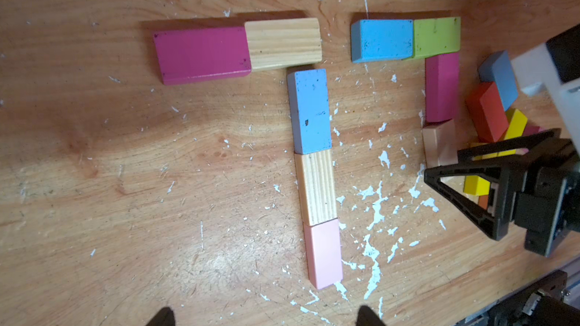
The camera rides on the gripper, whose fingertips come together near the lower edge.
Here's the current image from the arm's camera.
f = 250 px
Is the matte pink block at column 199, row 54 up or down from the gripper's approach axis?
up
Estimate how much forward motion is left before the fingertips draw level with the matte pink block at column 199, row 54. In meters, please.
0.117 meters
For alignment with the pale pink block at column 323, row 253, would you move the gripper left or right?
right
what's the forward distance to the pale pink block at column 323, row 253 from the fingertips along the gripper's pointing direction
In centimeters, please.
11.1 centimeters
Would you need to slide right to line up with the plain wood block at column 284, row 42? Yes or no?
yes
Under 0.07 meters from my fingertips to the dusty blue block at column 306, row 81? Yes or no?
no
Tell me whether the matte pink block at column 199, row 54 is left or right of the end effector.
left
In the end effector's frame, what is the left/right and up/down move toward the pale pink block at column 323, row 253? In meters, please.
right: 0.054 meters, down: 0.070 meters
